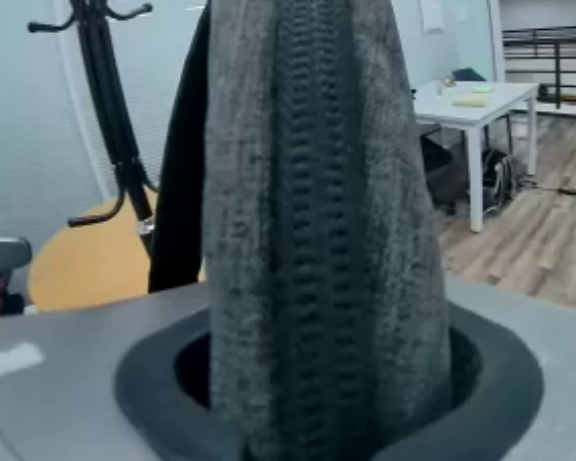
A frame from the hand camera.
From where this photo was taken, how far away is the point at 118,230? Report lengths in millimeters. About 1073 mm from the camera.
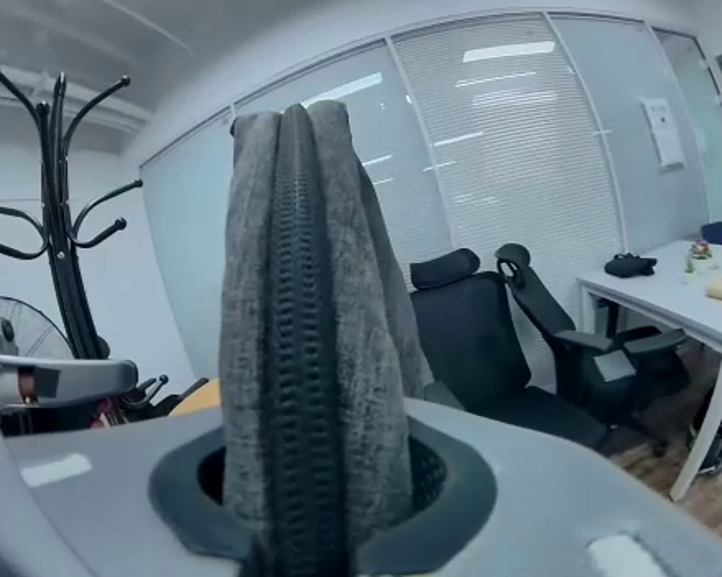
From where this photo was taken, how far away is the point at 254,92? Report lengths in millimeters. About 1179 mm from the camera.
